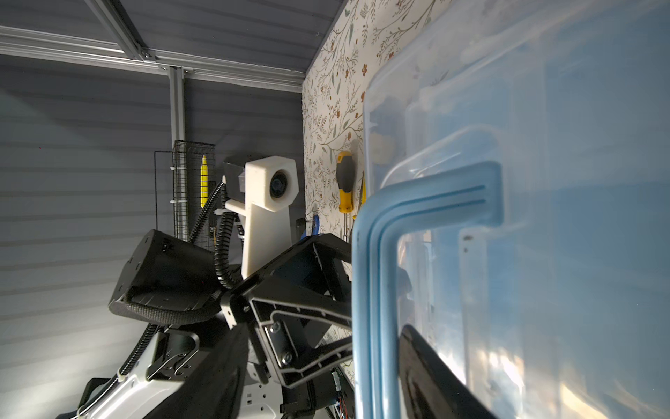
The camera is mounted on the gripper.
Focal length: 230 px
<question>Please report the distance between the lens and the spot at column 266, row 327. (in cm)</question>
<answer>Close to 14.5 cm.</answer>
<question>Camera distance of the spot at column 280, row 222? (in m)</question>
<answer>I'd say 0.187 m.</answer>
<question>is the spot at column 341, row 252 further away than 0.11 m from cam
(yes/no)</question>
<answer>Yes.</answer>
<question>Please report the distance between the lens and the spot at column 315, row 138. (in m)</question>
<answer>Close to 0.649 m.</answer>
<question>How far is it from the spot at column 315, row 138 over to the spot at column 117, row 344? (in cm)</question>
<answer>It comes to 76.2 cm.</answer>
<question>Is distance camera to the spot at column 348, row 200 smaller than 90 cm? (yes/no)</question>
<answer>Yes.</answer>
